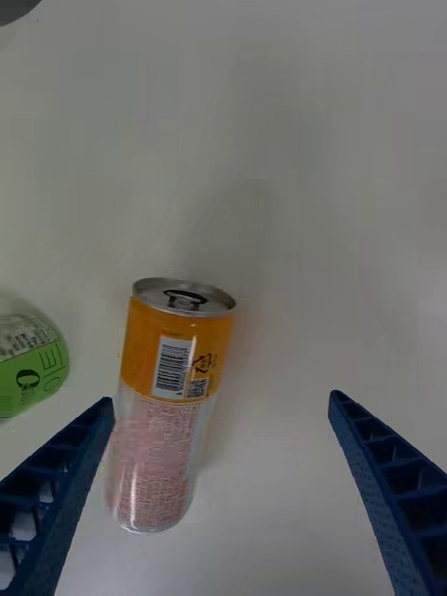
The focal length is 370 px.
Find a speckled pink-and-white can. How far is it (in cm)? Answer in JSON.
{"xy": [168, 410], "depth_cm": 16.9}
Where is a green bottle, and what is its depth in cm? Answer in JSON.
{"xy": [26, 365], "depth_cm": 21.7}
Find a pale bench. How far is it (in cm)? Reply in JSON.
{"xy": [308, 187], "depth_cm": 17.6}
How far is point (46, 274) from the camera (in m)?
0.24
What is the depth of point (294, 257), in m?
0.18
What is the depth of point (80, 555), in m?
0.29
